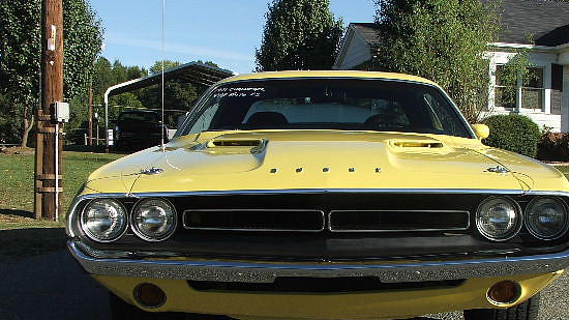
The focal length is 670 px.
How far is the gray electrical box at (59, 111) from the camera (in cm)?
782.8
